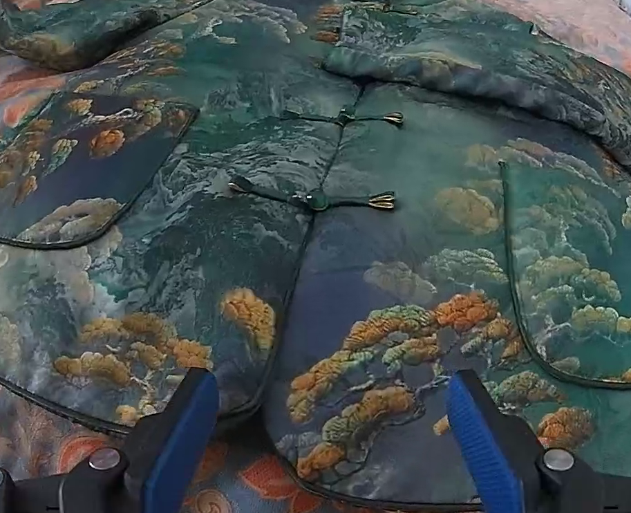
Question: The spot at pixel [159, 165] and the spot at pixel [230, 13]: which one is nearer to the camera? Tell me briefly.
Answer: The spot at pixel [159, 165] is the nearer one.

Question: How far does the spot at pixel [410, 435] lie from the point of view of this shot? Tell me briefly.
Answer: 15.1cm or so.

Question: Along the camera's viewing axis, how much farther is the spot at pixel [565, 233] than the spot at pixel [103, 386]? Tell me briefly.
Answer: Something like 6.3cm.

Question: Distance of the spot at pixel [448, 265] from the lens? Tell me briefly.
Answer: The camera is 19.8cm from the spot at pixel [448, 265].

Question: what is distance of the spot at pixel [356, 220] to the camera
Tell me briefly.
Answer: Roughly 21.0cm.

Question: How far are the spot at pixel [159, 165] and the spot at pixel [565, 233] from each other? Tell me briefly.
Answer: About 23.6cm.

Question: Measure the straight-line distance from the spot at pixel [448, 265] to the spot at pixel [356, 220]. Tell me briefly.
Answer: approx 5.0cm

